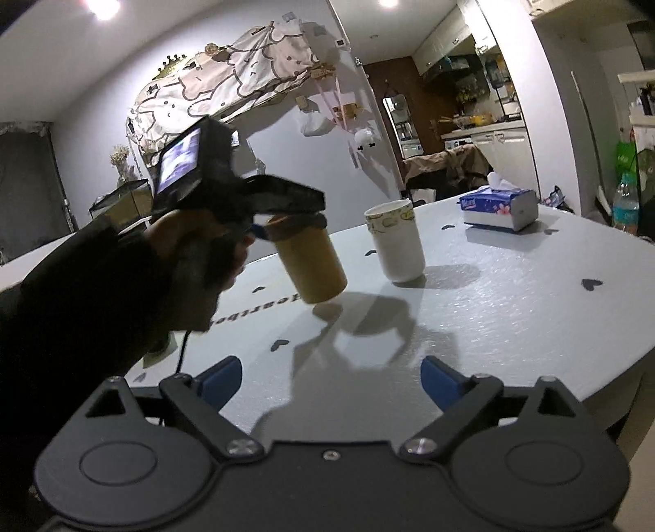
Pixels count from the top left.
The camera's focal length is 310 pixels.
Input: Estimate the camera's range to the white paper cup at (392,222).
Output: 35.0 centimetres
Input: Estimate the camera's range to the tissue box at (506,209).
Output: 39.6 centimetres
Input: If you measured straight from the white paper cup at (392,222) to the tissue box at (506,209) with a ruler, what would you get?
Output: 19.9 centimetres
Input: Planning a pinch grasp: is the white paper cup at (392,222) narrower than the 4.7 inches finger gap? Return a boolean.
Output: true
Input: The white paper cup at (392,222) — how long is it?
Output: 10.7 centimetres
